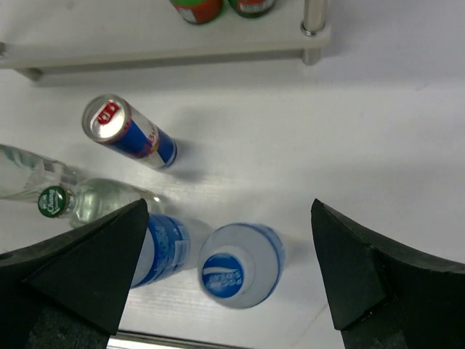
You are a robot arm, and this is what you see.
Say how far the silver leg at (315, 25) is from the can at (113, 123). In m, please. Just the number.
0.248
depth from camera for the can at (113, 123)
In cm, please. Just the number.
28.3
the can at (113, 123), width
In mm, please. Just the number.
48
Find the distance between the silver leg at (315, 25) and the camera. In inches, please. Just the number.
12.8
